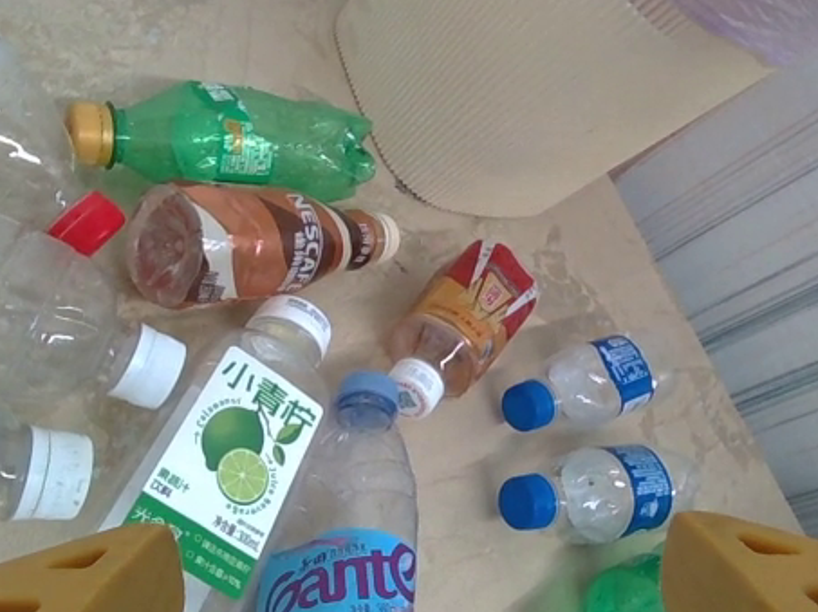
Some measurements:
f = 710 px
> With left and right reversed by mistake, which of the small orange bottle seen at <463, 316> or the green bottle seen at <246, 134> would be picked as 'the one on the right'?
The green bottle.
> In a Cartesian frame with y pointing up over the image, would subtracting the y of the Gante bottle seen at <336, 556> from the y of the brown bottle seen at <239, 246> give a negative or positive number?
Positive.
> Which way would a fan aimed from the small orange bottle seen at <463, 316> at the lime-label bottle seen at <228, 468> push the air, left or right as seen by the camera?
Left.
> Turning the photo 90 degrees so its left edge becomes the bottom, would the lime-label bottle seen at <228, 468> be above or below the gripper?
Below.
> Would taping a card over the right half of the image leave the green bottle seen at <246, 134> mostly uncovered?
Yes.
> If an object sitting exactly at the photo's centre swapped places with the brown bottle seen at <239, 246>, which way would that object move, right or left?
Left.
